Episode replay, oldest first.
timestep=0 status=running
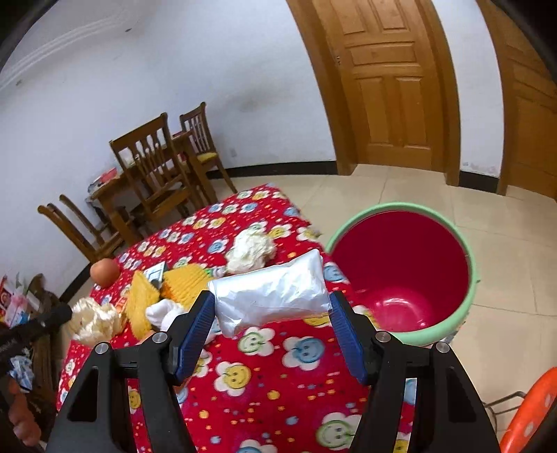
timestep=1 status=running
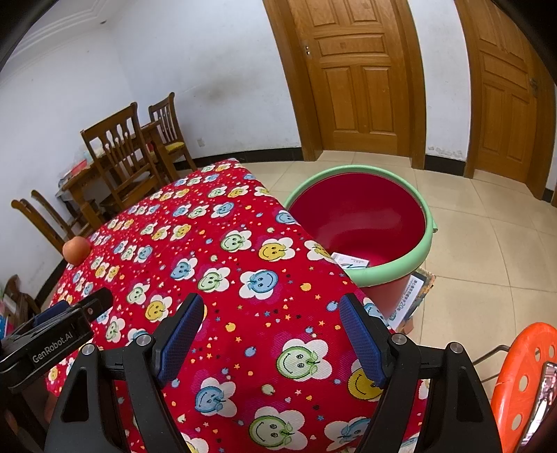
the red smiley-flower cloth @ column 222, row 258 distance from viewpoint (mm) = 240
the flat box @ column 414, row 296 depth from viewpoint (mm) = 401
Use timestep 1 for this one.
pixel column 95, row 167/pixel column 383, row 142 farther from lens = pixel column 383, row 142
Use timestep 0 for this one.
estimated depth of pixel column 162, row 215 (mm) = 1228
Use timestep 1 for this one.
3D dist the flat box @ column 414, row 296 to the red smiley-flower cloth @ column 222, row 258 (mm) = 424
